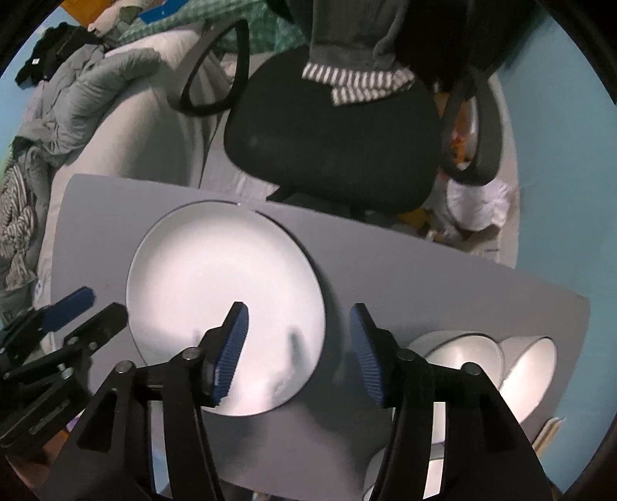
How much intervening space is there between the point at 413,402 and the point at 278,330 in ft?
0.485

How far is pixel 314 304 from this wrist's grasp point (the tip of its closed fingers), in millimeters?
32

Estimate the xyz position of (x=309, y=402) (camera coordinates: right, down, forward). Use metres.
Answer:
(0.010, 0.150, 0.202)

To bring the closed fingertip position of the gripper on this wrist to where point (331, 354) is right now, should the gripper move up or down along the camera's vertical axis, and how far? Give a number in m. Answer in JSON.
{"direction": "down", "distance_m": 0.059}

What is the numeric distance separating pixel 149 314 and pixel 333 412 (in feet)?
0.671

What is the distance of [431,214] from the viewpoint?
63.2cm

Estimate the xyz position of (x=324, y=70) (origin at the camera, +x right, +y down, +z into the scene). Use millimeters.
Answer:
(57, -406, 423)

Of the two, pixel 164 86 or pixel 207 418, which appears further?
pixel 164 86

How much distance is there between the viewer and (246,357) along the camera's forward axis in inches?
7.65

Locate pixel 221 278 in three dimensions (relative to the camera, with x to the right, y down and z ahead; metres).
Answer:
(-0.069, 0.025, 0.200)

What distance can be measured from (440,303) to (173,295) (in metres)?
0.254

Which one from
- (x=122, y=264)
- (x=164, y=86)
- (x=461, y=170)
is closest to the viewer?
(x=122, y=264)

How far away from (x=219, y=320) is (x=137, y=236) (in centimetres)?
13.5

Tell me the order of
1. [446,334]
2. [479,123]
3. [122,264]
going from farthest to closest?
1. [479,123]
2. [122,264]
3. [446,334]

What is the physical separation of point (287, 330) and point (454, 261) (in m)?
0.168

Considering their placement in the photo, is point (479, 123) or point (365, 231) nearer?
point (365, 231)

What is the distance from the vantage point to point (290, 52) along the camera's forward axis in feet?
1.468

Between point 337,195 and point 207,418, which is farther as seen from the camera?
point 337,195

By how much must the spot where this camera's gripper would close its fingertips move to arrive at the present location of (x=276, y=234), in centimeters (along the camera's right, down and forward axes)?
(-1.7, -4.8, 3.6)

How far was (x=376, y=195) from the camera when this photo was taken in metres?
0.435

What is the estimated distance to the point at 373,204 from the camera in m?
0.445

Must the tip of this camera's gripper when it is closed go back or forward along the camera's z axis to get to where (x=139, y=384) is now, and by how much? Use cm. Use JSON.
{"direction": "back", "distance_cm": 6.8}

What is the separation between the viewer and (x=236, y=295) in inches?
7.83

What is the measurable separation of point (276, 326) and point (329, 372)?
70mm

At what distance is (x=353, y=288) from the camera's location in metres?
0.202

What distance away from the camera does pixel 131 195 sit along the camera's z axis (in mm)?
224

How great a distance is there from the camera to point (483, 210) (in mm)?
497
